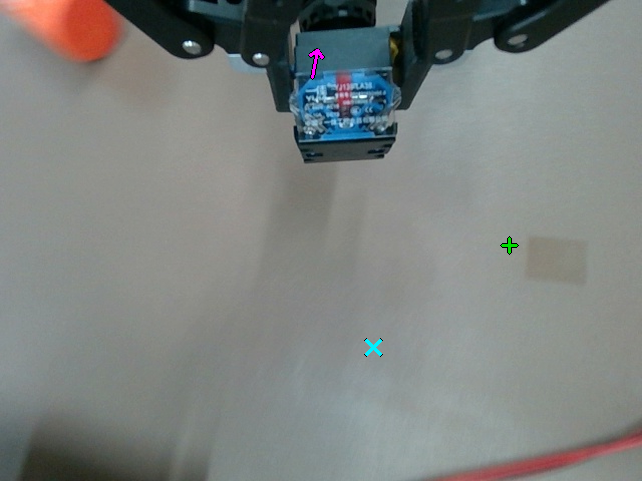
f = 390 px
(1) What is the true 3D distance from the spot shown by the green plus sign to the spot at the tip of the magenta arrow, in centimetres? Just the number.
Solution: 14.8
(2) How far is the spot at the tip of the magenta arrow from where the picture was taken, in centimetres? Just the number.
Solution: 12.7
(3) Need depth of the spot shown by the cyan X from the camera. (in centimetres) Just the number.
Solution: 21.4
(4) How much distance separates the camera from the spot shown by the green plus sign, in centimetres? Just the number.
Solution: 20.9
